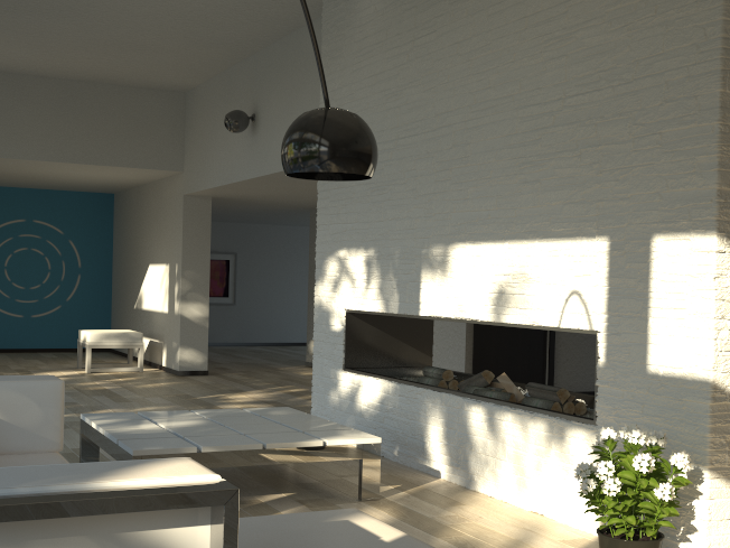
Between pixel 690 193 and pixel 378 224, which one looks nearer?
pixel 690 193

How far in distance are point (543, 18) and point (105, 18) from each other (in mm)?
4223

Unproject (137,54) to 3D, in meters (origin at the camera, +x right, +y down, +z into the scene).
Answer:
(-2.04, -1.97, 8.95)

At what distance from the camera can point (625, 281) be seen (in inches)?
163

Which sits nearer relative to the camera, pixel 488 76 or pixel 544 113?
pixel 544 113

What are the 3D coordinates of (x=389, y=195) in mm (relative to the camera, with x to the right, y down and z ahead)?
(147, -478, 6084)

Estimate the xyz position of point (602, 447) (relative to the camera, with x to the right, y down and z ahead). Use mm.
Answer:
(891, 650, 3702)

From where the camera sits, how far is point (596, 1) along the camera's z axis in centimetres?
438

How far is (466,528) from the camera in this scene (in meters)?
4.32

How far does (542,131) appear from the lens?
15.4 feet

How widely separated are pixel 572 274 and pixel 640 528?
1.27m

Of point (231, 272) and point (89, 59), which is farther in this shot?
point (231, 272)

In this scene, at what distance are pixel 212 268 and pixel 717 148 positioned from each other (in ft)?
40.6

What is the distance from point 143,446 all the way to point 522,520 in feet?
5.72

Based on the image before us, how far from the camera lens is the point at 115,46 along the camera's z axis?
8.67 metres

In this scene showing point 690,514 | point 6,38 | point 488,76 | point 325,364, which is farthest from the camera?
point 6,38

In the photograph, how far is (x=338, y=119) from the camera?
2792mm

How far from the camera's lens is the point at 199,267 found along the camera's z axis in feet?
35.4

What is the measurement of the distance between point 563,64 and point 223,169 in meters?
5.42

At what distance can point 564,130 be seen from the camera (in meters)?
4.55

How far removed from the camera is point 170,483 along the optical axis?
202 cm

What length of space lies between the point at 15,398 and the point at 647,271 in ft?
8.33

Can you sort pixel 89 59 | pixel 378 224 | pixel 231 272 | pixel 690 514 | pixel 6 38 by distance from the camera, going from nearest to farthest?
pixel 690 514
pixel 378 224
pixel 6 38
pixel 89 59
pixel 231 272
